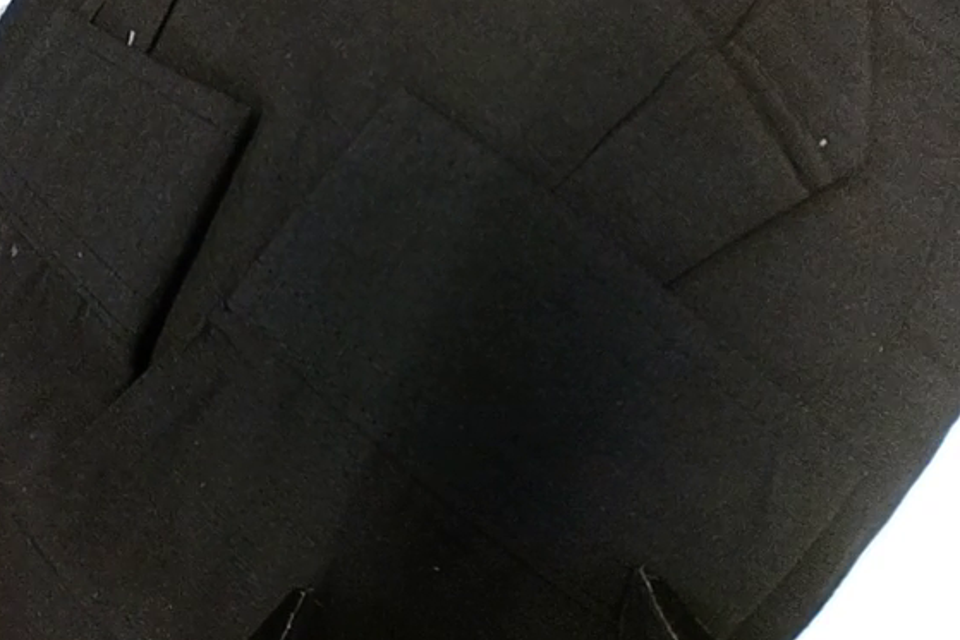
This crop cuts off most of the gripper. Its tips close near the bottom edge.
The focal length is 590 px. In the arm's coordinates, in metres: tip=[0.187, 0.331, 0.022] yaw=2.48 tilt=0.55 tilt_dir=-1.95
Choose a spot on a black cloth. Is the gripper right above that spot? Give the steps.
Black cloth: at (443, 270)
Spot straight below the gripper: (465, 614)
Error right in the image ≈ -0.004 m
Error up in the image ≈ 0.060 m
Image right, in the arm's axes = (cos(yaw), sin(yaw)) = (cos(2.48), sin(2.48)) = (-0.789, 0.614)
Image up, in the arm's axes = (-sin(yaw), cos(yaw)) = (-0.614, -0.789)
Move = error right × image right + error up × image up = -0.004 × (-0.789, 0.614) + 0.060 × (-0.614, -0.789) = (-0.034, -0.050) m
Target = tip + move = (0.187, 0.331) + (-0.034, -0.050) = (0.153, 0.281) m
Distance to move = √((-0.034)² + (-0.050)²) = 0.060 m
Lined up (within 0.02 m)? 0.060 ≥ 0.02, so no
